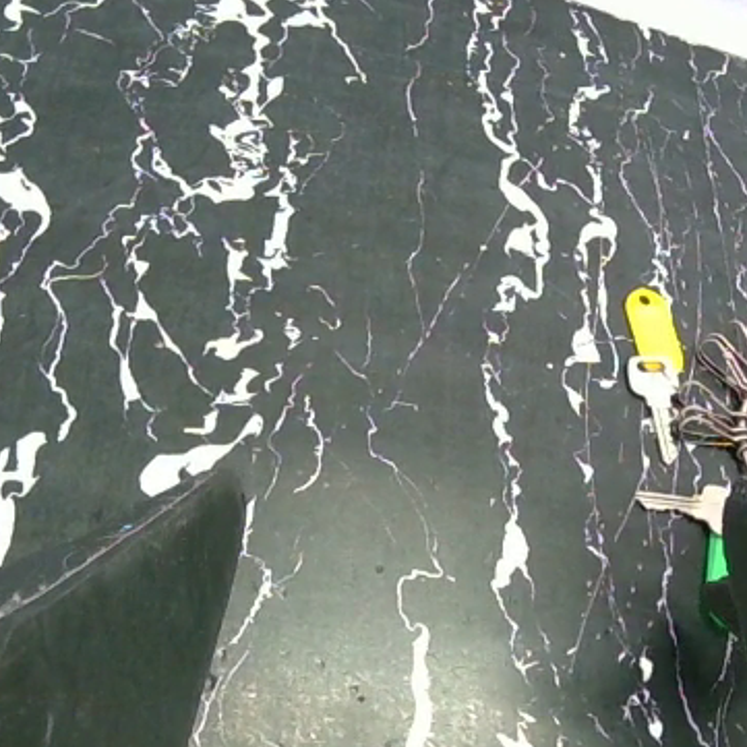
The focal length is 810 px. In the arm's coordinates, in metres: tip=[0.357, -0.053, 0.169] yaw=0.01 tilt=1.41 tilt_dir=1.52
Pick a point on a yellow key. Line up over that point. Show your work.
Yellow key: at (648, 307)
Where the gripper would land: (319, 660)
Offset right in the picture ~ 0.141 m
Offset up in the picture ~ 0.178 m
Picture right, in the arm's axes = (cos(yaw), sin(yaw)) = (cos(0.01), sin(0.01)) = (1.000, 0.010)
Picture up, in the arm's axes = (-sin(yaw), cos(yaw)) = (-0.010, 1.000)
Move = offset right * picture right + offset up * picture up = 0.141 * (1.000, 0.010) + 0.178 * (-0.010, 1.000) = (0.139, 0.179) m
Target = tip + move = (0.357, -0.053) + (0.139, 0.179) = (0.496, 0.126) m
Length of the move = sqrt(0.139**2 + 0.179**2) = 0.227 m
Already lined up (within 0.02 m)? 0.227 >= 0.02, so no
